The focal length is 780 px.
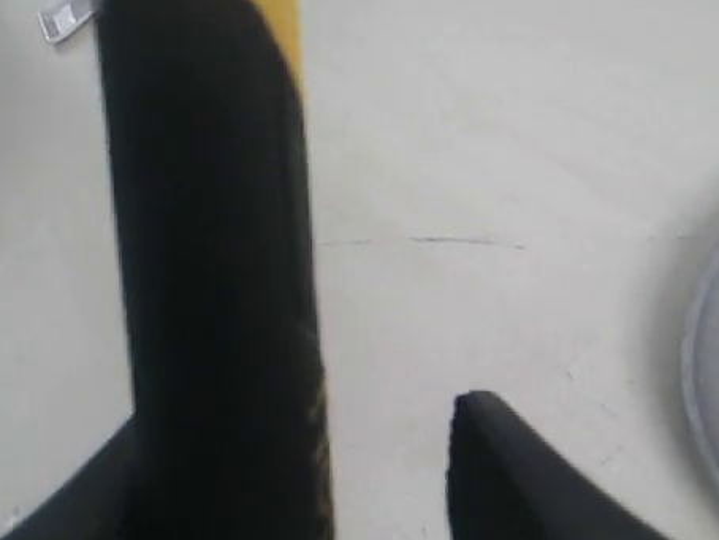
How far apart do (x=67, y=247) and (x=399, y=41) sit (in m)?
0.317

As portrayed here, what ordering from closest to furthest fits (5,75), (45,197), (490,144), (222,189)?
(222,189)
(490,144)
(45,197)
(5,75)

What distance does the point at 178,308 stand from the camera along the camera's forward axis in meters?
0.073

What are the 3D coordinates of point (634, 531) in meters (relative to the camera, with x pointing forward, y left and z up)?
(0.083, -0.028, -0.026)

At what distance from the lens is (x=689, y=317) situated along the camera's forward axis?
30.0 cm

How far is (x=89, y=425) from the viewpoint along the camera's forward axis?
472 mm

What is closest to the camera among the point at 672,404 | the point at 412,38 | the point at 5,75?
the point at 672,404

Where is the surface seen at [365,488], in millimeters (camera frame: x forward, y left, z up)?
(345, -2, -95)

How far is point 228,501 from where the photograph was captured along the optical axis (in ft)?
0.253

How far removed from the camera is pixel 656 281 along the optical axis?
0.336 m

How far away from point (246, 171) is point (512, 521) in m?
0.047

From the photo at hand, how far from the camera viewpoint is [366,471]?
350 millimetres

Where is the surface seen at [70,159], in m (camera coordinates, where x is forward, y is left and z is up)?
(0.752, 0.285, 0.109)

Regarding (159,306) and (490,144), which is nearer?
(159,306)

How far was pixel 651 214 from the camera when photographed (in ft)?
1.174

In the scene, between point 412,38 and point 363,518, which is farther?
point 412,38

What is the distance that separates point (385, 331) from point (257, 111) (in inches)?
12.83

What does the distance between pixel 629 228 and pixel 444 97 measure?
6.83 inches

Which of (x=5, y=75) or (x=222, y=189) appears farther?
(x=5, y=75)

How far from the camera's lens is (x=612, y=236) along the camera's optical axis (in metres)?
0.362

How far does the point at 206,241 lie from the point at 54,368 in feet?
1.654

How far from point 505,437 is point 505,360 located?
0.252 metres

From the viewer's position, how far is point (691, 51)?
408 millimetres
